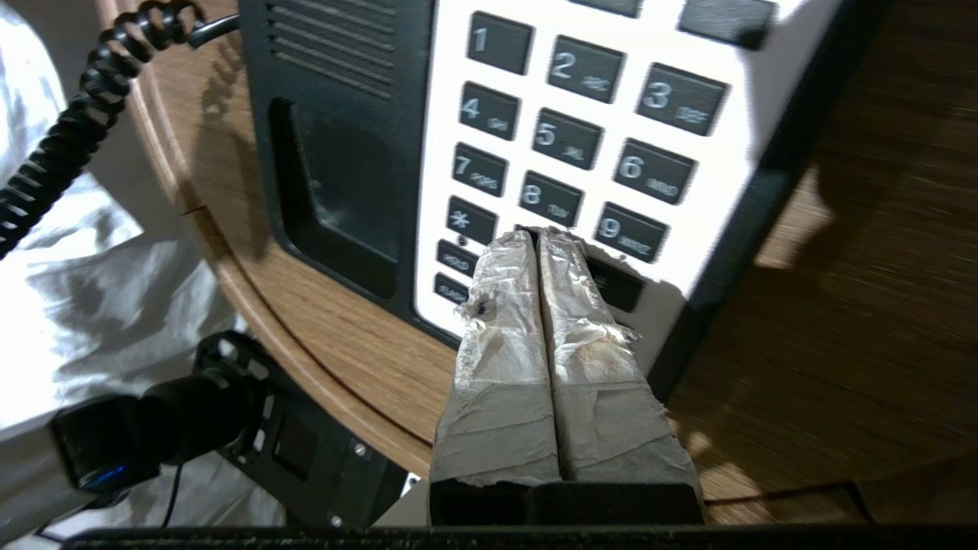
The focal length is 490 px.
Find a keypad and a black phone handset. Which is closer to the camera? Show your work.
Keypad: at (565, 140), depth ≈ 10.0 cm
Black phone handset: at (168, 24), depth ≈ 16.5 cm
Depths: 10.0 < 16.5
Closer to the camera: keypad
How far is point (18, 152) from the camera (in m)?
0.430
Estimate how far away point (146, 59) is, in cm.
17.7
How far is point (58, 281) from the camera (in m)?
0.525
